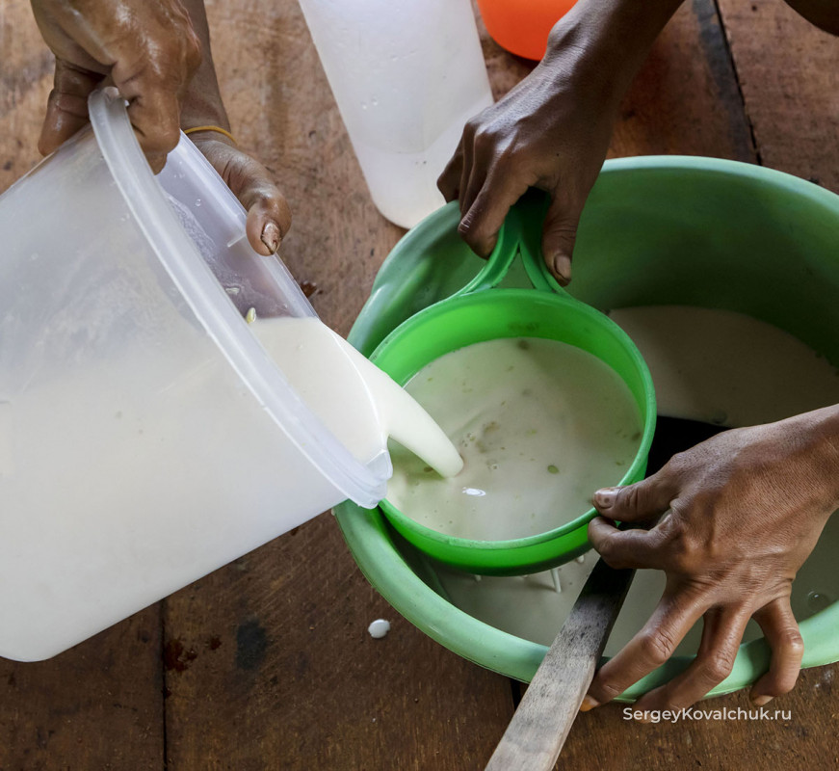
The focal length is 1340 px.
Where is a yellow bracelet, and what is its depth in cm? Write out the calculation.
Position in the image: (211, 129)
Endpoints: (185, 128), (238, 143)
Apparent size = √((238 - 185)² + (143 - 128)²) = 55 px
Actual size ≈ 4.0 cm
Distance from the camera = focal length · actual size / apparent size = 1340 · 4.0 / 55 = 97.5 cm
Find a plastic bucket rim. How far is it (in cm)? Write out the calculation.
Position in the image: (219, 303)
Endpoints: (89, 97), (363, 505)
Apparent size = √((363 - 89)² + (505 - 97)²) = 491 px
Actual size ≈ 24.0 cm
Distance from the camera = focal length · actual size / apparent size = 1340 · 24.0 / 491 = 65.5 cm
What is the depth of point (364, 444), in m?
0.764
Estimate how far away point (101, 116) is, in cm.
68.1
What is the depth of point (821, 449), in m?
0.718
